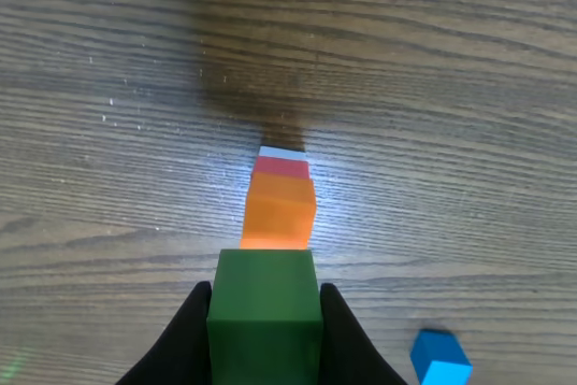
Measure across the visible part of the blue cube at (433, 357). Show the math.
Real size ≈ 3.5 cm
Edge pixels: (410, 357), (466, 357)
Size in pixels = 466 − 410 = 56 px
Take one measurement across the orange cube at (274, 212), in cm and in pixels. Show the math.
Real size ≈ 2.6 cm
Edge pixels: (246, 209), (313, 218)
Size in pixels = √((313 − 246)² + (218 − 209)²) = 68 px
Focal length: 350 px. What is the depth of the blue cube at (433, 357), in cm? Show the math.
Distance = focal length × real size / size in pixels = 350 × 3.5 / 56 = 21.9 cm
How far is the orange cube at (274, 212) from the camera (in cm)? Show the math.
Distance = focal length × real size / size in pixels = 350 × 2.6 / 68 = 13.4 cm
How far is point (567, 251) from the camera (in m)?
0.212
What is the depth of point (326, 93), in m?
0.186
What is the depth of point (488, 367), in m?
0.252
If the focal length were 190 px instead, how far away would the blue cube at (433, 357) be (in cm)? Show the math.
Distance = focal length × real size / size in pixels = 190 × 3.5 / 56 = 11.9 cm
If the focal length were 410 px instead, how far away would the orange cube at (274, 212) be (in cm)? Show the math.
Distance = focal length × real size / size in pixels = 410 × 2.6 / 68 = 15.7 cm
